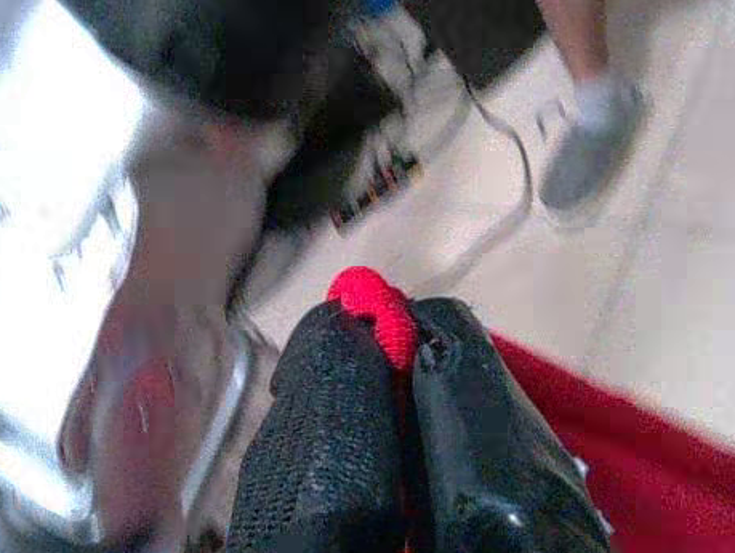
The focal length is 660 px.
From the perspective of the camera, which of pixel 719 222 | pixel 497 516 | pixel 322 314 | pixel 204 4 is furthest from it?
pixel 719 222

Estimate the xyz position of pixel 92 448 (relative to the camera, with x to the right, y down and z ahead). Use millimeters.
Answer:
(-68, 42, 156)

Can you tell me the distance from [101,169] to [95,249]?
0.70 inches

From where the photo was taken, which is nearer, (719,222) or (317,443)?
(317,443)

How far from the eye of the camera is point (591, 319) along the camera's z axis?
97.1 centimetres

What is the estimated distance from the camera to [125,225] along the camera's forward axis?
0.13m

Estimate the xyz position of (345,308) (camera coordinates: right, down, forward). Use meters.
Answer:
(-0.003, 0.004, 0.084)

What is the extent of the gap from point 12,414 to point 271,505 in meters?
0.12

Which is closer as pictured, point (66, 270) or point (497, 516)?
point (497, 516)

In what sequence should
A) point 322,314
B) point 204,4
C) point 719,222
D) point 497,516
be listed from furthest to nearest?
point 719,222, point 204,4, point 322,314, point 497,516

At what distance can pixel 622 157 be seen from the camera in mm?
1075

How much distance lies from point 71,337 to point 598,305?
3.035 feet

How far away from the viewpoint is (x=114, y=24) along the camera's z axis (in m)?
0.12

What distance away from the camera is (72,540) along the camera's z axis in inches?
6.86

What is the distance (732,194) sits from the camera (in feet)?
3.04

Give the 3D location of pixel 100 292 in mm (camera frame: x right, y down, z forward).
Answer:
(-58, 4, 138)

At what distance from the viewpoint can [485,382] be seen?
7.0cm

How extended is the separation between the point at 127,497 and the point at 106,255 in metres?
0.08

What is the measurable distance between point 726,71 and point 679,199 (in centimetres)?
22.6

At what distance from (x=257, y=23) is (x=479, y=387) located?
0.295ft

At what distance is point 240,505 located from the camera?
62 mm

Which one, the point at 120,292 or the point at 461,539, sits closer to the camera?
the point at 461,539

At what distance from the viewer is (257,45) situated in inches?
5.08
